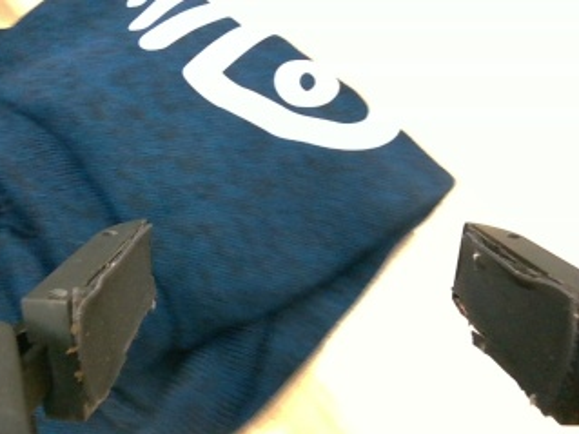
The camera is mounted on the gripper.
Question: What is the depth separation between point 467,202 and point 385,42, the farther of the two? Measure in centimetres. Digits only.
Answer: 4.6

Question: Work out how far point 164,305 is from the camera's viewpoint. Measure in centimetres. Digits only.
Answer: 13.8

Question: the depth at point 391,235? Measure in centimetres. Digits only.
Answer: 16.5

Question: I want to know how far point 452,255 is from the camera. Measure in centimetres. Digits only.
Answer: 17.1

